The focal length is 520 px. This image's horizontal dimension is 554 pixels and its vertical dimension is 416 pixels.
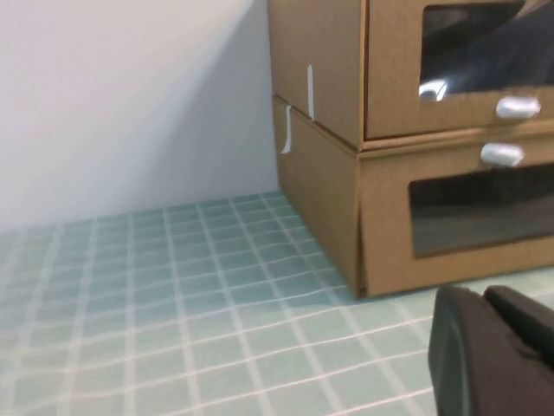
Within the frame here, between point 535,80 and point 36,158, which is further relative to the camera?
point 36,158

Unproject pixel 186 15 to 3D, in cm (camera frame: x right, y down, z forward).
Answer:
(-11.2, -26.4, 69.6)

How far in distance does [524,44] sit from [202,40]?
0.418 meters

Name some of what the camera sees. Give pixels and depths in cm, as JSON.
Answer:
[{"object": "white wall", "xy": [131, 96], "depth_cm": 71.5}]

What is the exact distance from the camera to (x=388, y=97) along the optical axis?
429mm

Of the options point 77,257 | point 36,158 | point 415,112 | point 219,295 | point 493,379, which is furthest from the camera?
point 36,158

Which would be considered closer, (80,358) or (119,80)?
(80,358)

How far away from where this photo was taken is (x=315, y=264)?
571 millimetres

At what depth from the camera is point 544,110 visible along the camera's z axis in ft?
1.513

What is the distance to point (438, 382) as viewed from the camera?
111 mm

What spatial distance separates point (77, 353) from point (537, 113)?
0.450m

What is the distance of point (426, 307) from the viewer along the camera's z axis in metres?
0.478

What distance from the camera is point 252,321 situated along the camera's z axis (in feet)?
1.577

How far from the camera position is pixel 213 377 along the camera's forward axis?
0.415 meters

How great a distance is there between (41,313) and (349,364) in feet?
1.025

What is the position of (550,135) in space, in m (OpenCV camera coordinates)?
(0.247, -0.071, 0.470)

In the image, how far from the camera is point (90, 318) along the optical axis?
1.675 ft

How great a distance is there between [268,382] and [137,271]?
0.250 metres
